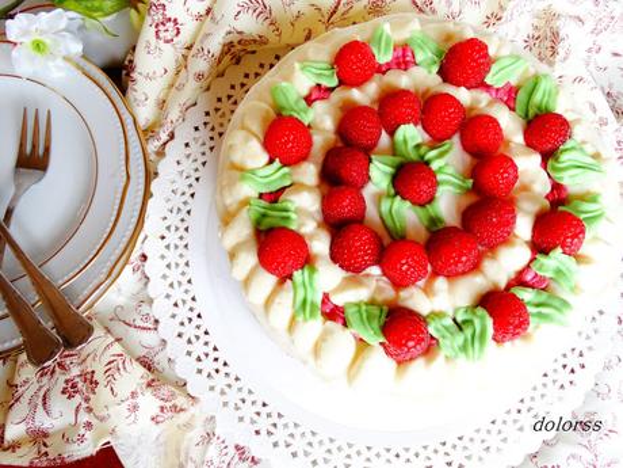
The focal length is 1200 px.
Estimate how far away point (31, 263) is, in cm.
59.6
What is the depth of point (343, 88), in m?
0.618
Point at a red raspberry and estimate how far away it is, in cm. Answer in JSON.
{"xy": [405, 334], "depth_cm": 56.5}
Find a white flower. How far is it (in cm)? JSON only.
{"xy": [44, 41], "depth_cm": 62.4}
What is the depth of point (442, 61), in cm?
62.4
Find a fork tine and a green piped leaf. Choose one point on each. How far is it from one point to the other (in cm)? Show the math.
Fork tine: pixel (46, 140), depth ≈ 63.4 cm
Green piped leaf: pixel (543, 305), depth ≈ 58.9 cm
Offset across the image ≈ 26.7 cm
Depth offset = 63.4 - 58.9 = 4.5 cm
Distance = √(offset across the image² + depth offset²) = √(26.7² + 4.5²) = 27.1 cm
